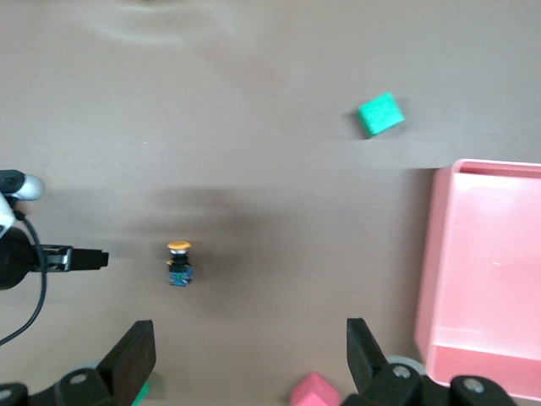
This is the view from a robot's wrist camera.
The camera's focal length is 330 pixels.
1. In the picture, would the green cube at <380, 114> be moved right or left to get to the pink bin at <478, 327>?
right
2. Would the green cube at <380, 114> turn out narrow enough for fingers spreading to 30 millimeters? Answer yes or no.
no
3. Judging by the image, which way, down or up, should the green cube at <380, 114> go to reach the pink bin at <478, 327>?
down
